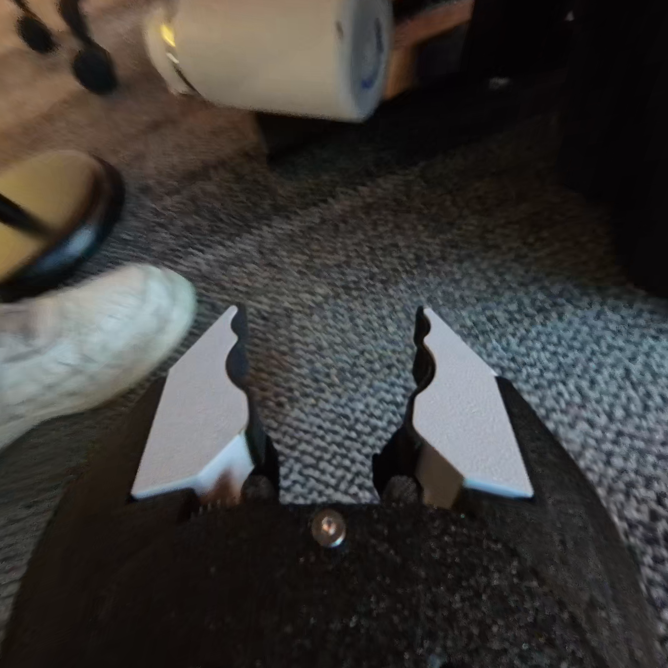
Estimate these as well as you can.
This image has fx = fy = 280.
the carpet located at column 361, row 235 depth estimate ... 25.1 centimetres
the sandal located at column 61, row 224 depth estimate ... 30.4 centimetres
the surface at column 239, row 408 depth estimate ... 7.7 centimetres
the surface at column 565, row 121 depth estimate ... 20.4 centimetres
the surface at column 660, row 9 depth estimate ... 11.7 centimetres
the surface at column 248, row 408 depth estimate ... 7.7 centimetres
